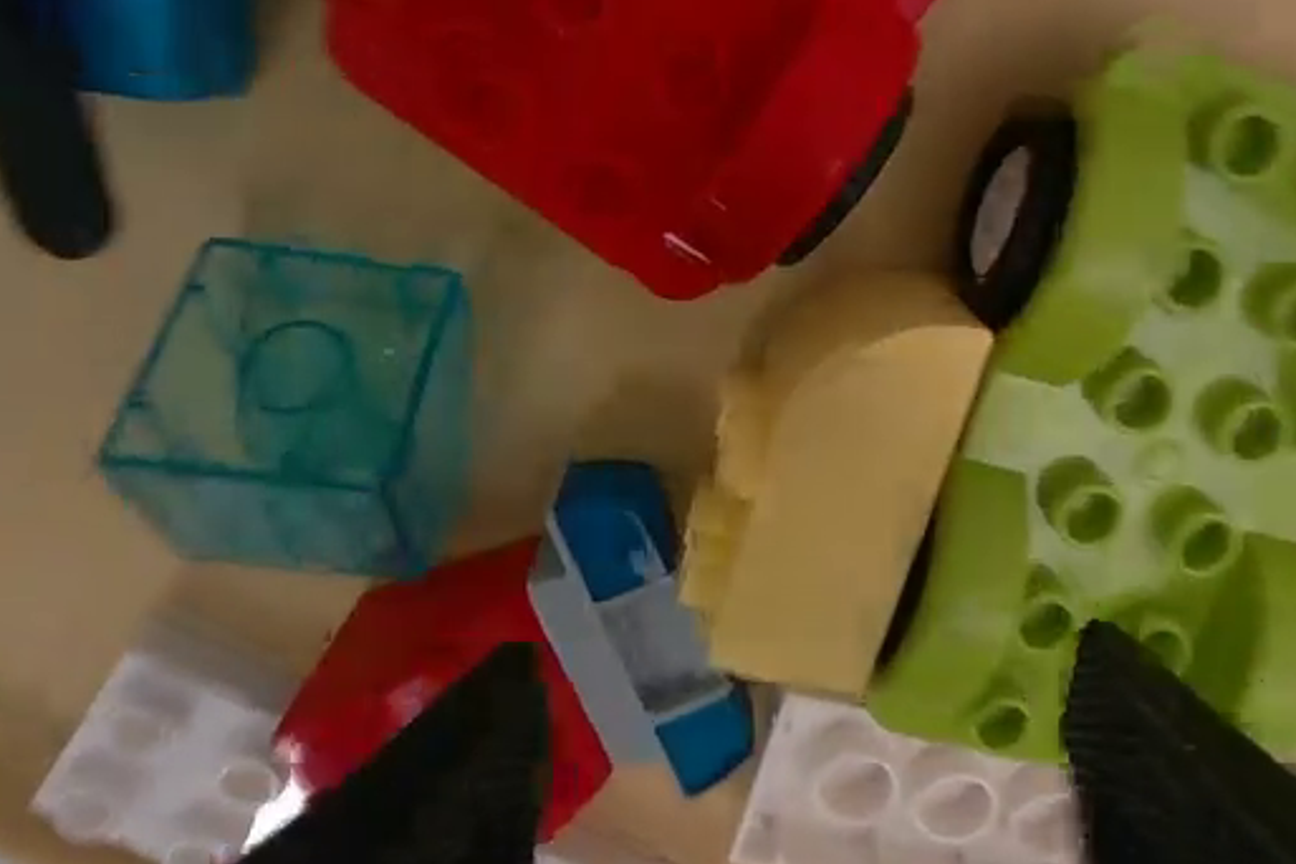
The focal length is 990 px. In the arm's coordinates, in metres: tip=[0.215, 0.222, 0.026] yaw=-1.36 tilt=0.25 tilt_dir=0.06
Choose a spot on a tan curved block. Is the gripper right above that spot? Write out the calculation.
Tan curved block: pixel (857, 486)
Spot straight below the gripper: (794, 577)
Offset right in the image ≈ 0.007 m
Offset up in the image ≈ 0.012 m
Image right, in the arm's axes = (cos(yaw), sin(yaw)) = (cos(-1.36), sin(-1.36)) = (0.209, -0.978)
Image up, in the arm's axes = (-sin(yaw), cos(yaw)) = (0.978, 0.209)
Move = offset right × image right + offset up × image up = 0.007 × (0.209, -0.978) + 0.012 × (0.978, 0.209) = (0.013, -0.004) m
New position = tip + move = (0.215, 0.222) + (0.013, -0.004) = (0.228, 0.218) m
Length of the move = √(0.013² + (-0.004)²) = 0.014 m
Lined up (within 0.02 m)? 0.014 < 0.02, so yes
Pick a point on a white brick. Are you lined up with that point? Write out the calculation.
White brick: pixel (905, 804)
Spot straight below the gripper: (794, 577)
Offset right in the image ≈ 0.017 m
Offset up in the image ≈ -0.046 m
Image right, in the arm's axes = (cos(yaw), sin(yaw)) = (cos(-1.36), sin(-1.36)) = (0.209, -0.978)
Image up, in the arm's axes = (-sin(yaw), cos(yaw)) = (0.978, 0.209)
Move = offset right × image right + offset up × image up = 0.017 × (0.209, -0.978) + (-0.046) × (0.978, 0.209) = (-0.041, -0.026) m
New position = tip + move = (0.215, 0.222) + (-0.041, -0.026) = (0.174, 0.196) m
Length of the move = √((-0.041)² + (-0.026)²) = 0.049 m
Lined up (within 0.02 m)? 0.049 ≥ 0.02, so no
